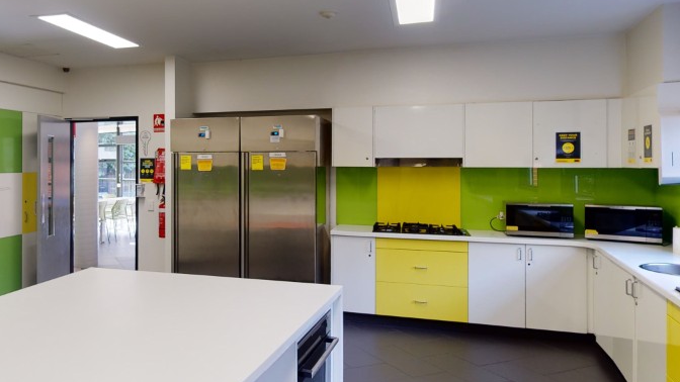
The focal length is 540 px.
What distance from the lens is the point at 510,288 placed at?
501 cm

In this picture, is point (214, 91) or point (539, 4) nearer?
point (539, 4)

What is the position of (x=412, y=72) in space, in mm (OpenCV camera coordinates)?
(647, -1157, 5411)

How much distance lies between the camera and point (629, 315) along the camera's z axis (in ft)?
12.7

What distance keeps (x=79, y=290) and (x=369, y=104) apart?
3.60 meters

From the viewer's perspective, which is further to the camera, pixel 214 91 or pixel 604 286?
pixel 214 91

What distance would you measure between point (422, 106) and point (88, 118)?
3.62 m

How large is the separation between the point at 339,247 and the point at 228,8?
2448 millimetres

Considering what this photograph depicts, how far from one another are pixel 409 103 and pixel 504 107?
838 millimetres

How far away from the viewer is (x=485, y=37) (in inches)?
201

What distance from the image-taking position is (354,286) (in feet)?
17.1

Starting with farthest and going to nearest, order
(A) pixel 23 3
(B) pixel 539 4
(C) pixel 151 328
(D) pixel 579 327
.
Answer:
(D) pixel 579 327
(B) pixel 539 4
(A) pixel 23 3
(C) pixel 151 328

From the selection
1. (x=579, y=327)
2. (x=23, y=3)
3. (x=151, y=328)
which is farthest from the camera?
(x=579, y=327)

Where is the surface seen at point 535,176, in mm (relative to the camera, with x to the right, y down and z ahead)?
(1703, -155, 5414)

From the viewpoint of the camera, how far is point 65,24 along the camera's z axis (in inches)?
152

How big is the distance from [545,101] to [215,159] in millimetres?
2959

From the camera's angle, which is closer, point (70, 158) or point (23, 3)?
point (23, 3)

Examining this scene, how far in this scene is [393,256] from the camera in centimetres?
515

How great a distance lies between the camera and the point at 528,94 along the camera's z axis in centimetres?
528

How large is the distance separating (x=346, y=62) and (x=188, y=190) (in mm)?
2033

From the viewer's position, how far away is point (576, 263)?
494 centimetres

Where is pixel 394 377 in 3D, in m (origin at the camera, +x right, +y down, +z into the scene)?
(0.33, 1.29, 4.03)

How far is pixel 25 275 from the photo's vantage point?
5.20 meters
